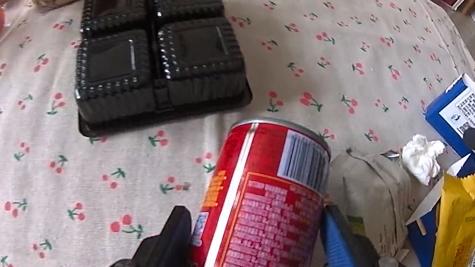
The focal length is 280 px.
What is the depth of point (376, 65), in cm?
23.8
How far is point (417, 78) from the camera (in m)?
0.247
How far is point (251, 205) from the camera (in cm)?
9.3
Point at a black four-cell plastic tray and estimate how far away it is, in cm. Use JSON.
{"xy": [157, 57], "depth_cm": 14.9}
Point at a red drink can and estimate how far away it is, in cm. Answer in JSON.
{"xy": [261, 224], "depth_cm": 9.1}
